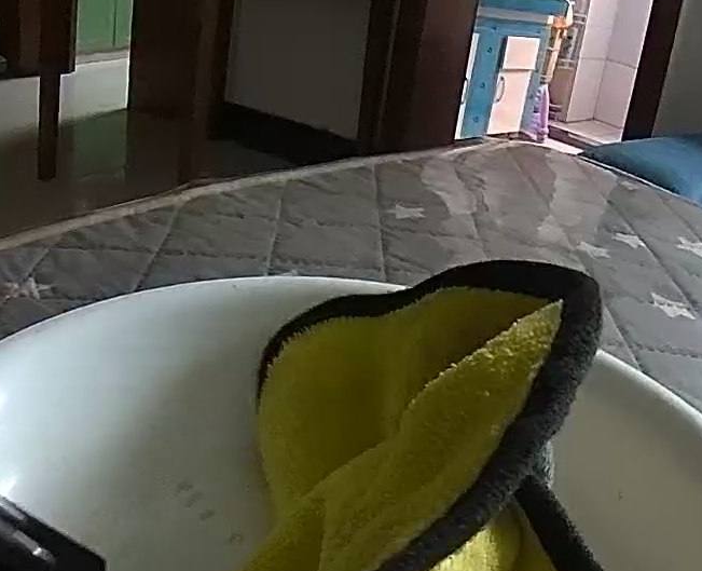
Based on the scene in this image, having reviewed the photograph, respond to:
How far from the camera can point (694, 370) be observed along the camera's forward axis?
33.1cm

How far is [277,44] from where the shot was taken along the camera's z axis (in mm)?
2705

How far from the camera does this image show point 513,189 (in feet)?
1.758

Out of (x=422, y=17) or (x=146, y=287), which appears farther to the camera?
(x=422, y=17)

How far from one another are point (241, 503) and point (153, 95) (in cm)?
316.3

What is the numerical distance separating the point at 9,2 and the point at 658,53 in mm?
3288

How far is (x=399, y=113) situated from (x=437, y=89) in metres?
0.158

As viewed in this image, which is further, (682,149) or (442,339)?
(682,149)

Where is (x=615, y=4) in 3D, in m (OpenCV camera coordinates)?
(1.347, -1.531, 3.929)

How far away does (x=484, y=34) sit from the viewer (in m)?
2.975

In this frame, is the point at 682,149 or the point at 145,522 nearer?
the point at 145,522

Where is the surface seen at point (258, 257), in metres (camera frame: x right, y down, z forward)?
(-0.043, -0.014, 0.378)

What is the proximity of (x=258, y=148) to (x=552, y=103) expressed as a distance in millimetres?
1660

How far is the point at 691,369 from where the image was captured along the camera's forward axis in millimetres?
331

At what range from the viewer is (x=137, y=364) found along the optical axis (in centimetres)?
22.8

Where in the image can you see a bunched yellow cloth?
[412,519]

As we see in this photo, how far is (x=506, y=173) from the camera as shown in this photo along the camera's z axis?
569 mm

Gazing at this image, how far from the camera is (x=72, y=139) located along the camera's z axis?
9.343ft
